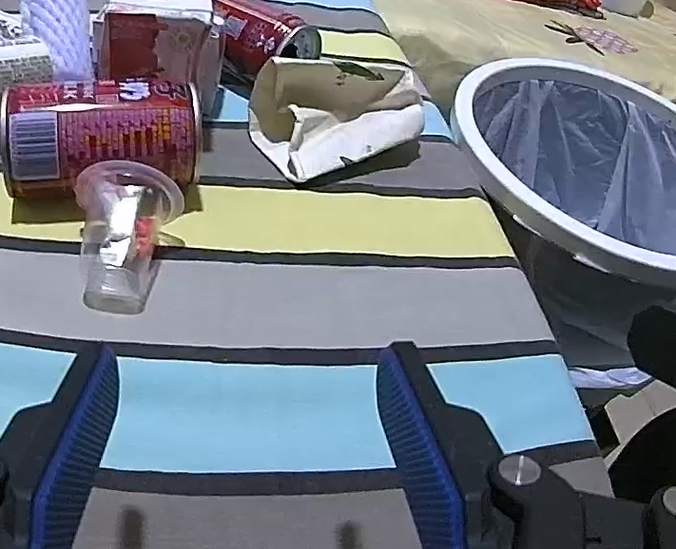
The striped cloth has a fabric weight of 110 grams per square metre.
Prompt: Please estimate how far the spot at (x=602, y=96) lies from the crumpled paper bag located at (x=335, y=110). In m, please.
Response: Approximately 0.276 m

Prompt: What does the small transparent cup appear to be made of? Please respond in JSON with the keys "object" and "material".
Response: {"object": "transparent cup", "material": "plastic"}

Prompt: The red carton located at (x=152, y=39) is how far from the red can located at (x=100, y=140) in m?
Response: Approximately 0.064 m

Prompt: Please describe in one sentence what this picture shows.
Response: A two-fingered gripper is positioned over a striped surface holding discarded items such as drink cans, a clear plastic cup and crumpled paper, with a lined waste bin to the right.

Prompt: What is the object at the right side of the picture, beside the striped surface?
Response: A lined waste bin

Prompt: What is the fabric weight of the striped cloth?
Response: 110 grams per square metre

